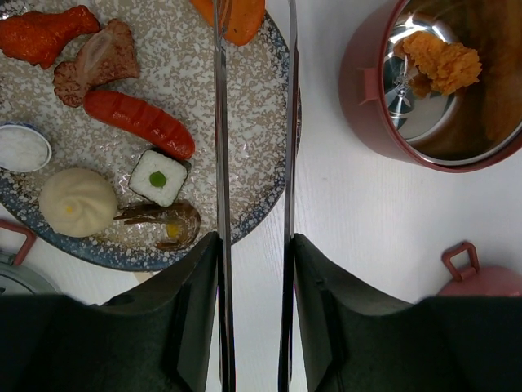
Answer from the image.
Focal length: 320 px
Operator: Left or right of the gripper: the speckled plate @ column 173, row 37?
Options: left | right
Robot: left
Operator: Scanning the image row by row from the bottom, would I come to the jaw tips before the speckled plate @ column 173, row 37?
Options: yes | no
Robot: yes
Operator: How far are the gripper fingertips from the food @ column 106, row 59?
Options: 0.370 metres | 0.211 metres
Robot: 0.211 metres
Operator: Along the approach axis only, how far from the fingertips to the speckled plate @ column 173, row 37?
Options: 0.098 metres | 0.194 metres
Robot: 0.194 metres
